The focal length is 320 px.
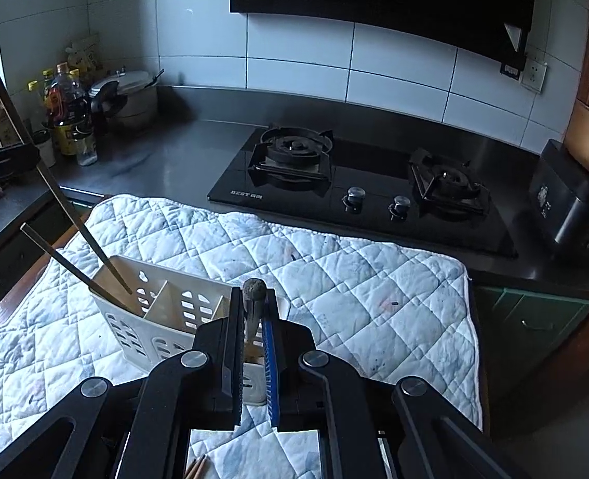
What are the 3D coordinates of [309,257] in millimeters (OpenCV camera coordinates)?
(26, 30, 536)

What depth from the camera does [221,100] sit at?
966 mm

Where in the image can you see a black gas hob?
[353,181]

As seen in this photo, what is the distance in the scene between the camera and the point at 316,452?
30.1cm

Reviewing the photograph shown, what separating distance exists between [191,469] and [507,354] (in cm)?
87.4

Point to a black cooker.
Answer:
(572, 202)

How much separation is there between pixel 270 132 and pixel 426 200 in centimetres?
44.9

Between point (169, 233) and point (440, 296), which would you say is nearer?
point (440, 296)

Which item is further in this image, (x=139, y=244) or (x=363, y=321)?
(x=139, y=244)

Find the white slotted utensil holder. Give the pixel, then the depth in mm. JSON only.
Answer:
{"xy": [166, 314], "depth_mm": 315}

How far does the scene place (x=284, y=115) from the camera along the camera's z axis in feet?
3.186

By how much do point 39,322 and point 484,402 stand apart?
0.661m

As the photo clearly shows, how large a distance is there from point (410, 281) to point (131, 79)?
3.081 feet

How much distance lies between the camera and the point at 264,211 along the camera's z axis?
656 millimetres

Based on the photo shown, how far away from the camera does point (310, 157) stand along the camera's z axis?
0.772 m

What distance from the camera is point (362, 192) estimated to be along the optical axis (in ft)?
2.269

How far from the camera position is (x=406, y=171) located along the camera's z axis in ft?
2.820

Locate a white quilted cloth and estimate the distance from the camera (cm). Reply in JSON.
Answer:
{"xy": [353, 306], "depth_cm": 46.6}

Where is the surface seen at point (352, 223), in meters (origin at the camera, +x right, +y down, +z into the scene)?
(0.122, -0.032, 0.658)

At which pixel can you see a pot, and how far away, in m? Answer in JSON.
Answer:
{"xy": [130, 95], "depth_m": 0.805}

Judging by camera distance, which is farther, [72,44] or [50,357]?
[72,44]

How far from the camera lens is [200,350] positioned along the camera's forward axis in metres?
0.088
